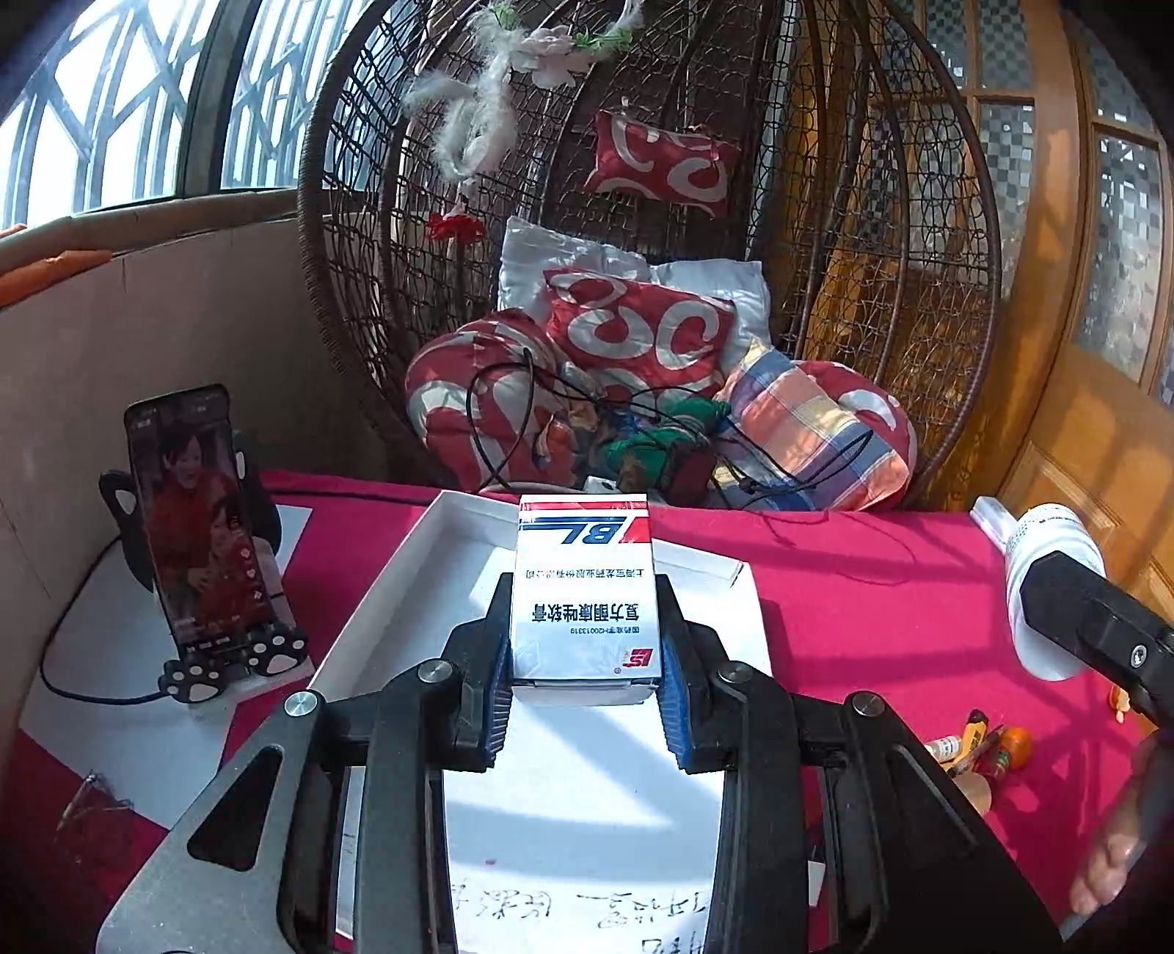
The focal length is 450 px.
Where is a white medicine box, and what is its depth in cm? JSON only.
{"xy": [585, 595], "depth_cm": 9.6}
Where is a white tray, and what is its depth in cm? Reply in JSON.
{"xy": [382, 623], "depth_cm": 26.5}
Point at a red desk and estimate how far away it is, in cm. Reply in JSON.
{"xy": [882, 588], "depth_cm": 38.7}
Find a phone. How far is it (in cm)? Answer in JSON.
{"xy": [194, 515], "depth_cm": 18.5}
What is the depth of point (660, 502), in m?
0.474
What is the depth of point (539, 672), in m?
0.086
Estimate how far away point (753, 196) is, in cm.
79.7
